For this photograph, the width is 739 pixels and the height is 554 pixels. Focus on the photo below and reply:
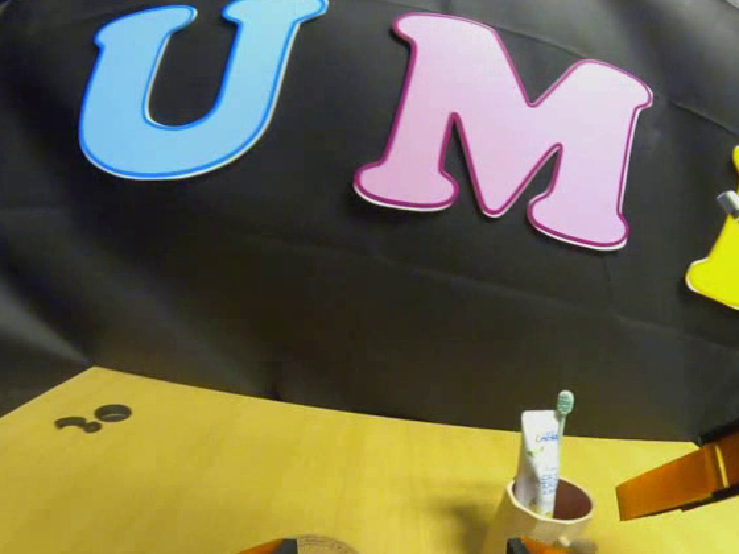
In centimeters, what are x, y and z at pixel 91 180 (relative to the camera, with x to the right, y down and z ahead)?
(-37.5, -17.2, 47.5)

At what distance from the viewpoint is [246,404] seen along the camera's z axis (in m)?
0.547

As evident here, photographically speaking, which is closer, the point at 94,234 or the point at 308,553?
the point at 308,553

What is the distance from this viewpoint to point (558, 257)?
0.513 metres

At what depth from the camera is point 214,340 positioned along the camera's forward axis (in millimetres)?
551

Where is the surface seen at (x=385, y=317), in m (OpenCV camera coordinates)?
(0.021, 0.058, 0.537)

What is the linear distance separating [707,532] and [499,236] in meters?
0.480

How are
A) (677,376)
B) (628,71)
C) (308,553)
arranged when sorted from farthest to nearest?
(677,376) > (628,71) > (308,553)

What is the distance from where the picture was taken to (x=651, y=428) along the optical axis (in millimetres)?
528

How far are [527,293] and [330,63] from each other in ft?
1.363

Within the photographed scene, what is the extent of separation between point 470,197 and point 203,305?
37.4 centimetres

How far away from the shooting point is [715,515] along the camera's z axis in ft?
0.970

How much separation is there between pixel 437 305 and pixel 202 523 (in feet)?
1.287

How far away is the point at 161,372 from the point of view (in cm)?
56.6

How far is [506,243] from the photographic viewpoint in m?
0.512

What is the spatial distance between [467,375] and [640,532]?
328mm

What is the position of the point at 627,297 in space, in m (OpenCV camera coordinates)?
(0.358, 0.017, 0.514)

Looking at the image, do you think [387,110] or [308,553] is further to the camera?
[387,110]

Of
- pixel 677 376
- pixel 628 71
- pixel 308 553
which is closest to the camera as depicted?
pixel 308 553

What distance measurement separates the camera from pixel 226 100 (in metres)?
0.457

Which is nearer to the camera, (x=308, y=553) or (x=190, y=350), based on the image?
(x=308, y=553)

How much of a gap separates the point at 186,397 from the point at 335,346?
0.758ft

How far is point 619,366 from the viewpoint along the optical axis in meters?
0.535
